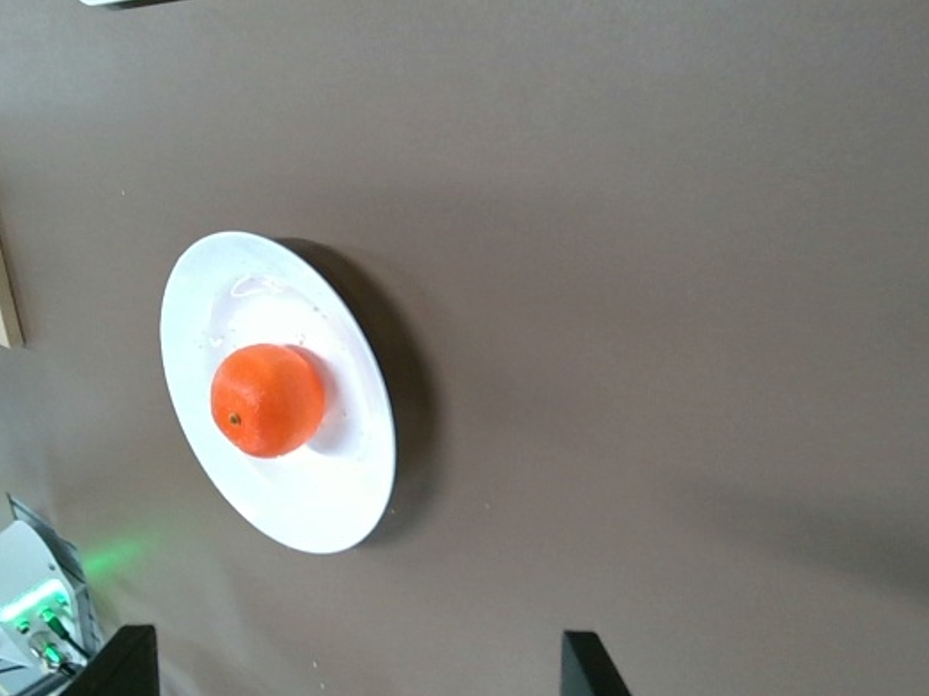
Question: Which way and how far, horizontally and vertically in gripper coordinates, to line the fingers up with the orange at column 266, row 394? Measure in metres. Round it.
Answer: 0.07 metres to the left, 0.03 metres up

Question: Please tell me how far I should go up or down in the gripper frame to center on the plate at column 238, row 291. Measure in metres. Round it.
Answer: 0.10 metres up

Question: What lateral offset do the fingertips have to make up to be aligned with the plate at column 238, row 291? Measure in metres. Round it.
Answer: 0.10 metres to the left

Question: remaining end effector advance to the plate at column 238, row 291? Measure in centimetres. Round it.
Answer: 31 centimetres

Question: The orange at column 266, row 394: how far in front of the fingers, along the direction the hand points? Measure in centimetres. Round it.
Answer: 26 centimetres

